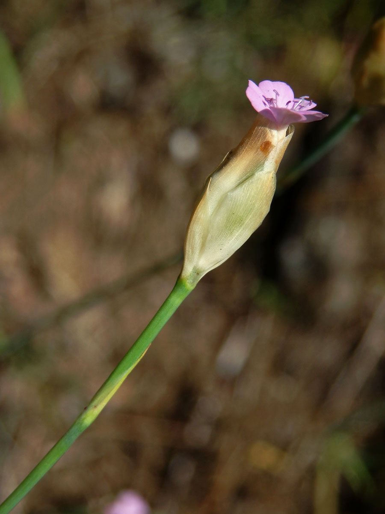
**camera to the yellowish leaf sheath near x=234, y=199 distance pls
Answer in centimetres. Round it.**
About 6 cm.

